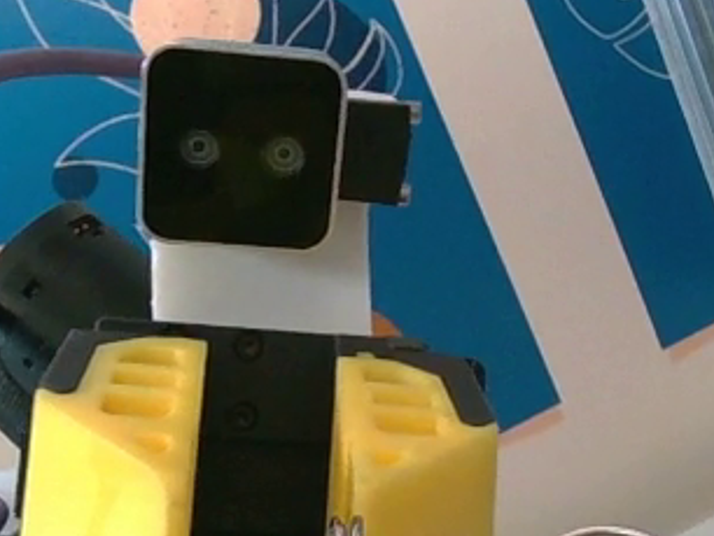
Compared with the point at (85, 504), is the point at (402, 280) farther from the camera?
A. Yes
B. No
A
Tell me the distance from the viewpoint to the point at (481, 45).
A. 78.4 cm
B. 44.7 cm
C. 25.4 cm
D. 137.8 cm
A
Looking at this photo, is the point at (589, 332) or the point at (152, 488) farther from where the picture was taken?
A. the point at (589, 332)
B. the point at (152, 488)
A
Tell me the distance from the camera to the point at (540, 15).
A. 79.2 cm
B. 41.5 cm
A
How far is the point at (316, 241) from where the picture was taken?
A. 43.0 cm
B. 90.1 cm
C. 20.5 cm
C
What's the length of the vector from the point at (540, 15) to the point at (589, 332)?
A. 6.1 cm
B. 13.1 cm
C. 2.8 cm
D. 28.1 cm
D
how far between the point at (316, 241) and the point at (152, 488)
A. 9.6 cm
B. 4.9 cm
A
